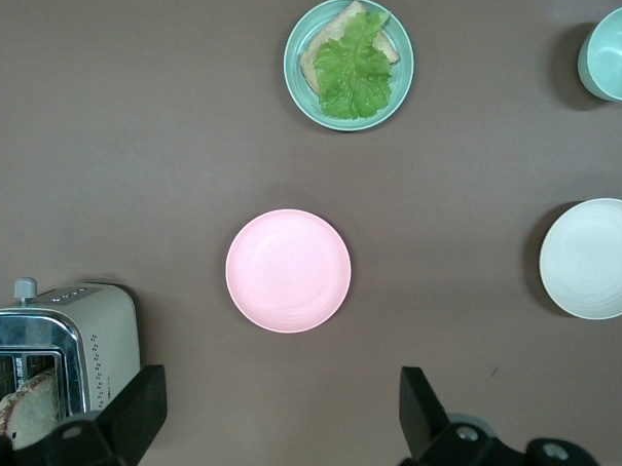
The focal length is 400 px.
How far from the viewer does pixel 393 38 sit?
24.15 inches

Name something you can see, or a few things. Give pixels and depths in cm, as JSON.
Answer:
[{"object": "beige plate", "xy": [589, 259], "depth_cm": 64.2}, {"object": "green bowl", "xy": [610, 53], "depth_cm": 62.1}, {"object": "silver toaster", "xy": [63, 344], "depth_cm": 48.2}, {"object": "lettuce leaf", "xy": [355, 67], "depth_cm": 60.3}, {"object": "pink plate", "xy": [289, 270], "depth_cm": 64.8}]

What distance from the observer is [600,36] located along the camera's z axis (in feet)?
1.994

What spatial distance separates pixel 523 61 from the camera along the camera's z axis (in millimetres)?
635

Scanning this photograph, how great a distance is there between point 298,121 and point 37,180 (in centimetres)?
43.3

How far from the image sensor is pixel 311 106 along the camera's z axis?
62.6cm

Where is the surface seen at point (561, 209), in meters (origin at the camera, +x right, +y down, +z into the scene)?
(0.410, -0.038, 0.650)

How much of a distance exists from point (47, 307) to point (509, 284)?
0.683 metres

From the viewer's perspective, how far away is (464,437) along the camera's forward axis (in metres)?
0.103

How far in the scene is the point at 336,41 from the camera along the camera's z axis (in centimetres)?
60.1

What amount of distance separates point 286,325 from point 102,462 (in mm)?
566

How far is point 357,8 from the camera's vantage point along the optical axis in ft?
1.958

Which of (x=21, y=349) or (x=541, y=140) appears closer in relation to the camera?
(x=21, y=349)

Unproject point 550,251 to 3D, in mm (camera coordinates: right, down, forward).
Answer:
(383, 31, 635)

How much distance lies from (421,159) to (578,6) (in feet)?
1.110

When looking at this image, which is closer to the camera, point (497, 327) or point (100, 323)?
point (100, 323)

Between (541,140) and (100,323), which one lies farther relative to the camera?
(541,140)

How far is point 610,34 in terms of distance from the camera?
611 mm
